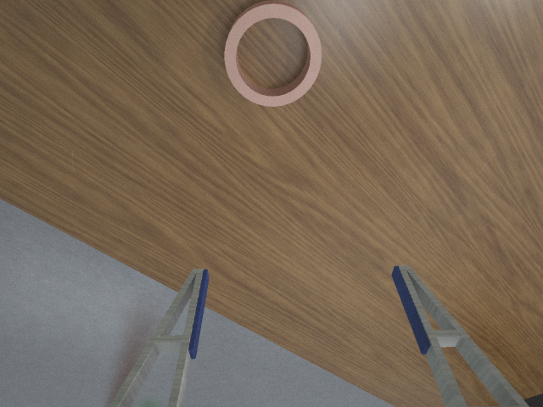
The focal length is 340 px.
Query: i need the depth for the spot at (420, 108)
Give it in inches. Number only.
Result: 15.9
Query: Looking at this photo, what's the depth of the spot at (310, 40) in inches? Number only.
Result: 13.1
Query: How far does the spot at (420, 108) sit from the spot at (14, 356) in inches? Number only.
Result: 103.8
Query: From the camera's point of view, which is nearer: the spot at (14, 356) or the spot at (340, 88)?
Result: spot at (340, 88)
